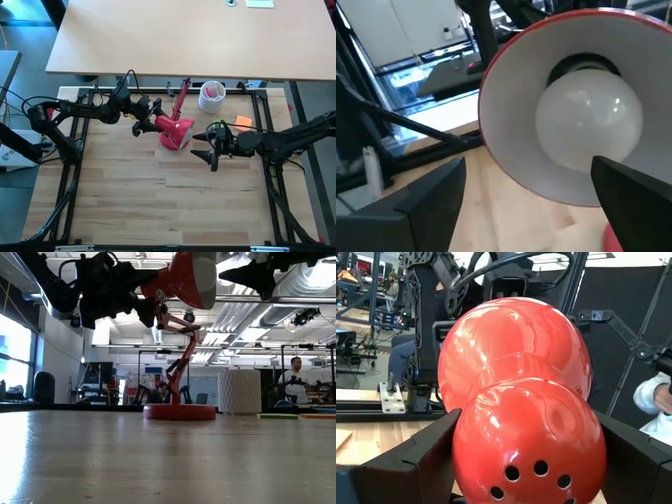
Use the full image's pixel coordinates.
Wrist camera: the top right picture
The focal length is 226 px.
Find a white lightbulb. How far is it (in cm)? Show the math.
Location: (588, 123)
Edges: (551, 158), (625, 83)
Size in the image = √((625 − 551)² + (158 − 83)²) = 105 px
True size ≈ 6.1 cm
Distance = focal length × true size ÷ size in the image = 226 × 6.1 ÷ 105 = 13.1 cm
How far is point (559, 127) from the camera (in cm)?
12.9
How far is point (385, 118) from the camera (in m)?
0.574
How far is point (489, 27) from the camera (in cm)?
50.7
